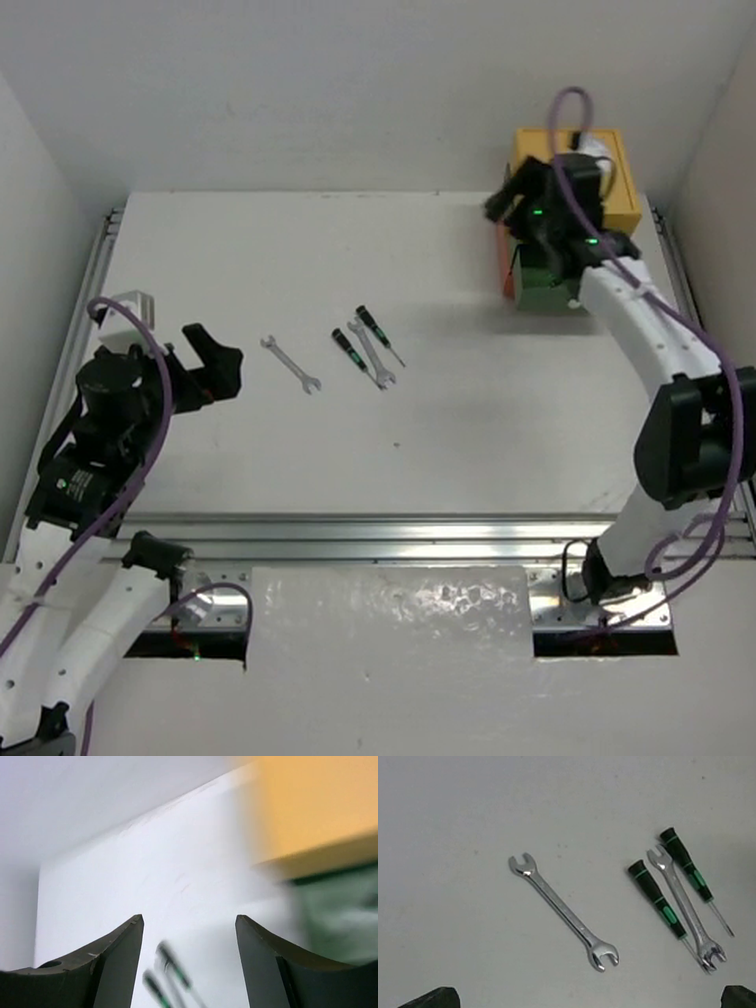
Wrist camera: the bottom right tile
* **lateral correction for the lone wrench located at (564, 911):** Left
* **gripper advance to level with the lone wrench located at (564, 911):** 0.215 meters
